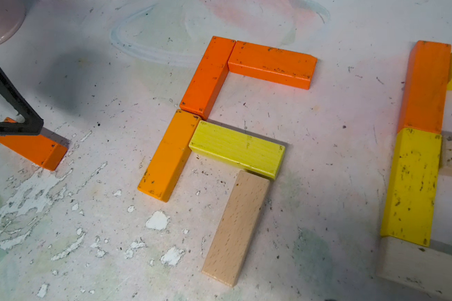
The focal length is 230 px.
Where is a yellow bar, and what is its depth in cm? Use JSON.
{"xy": [244, 151], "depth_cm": 22.1}
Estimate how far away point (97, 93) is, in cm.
28.9
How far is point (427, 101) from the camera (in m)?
0.206
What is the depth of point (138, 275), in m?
0.216
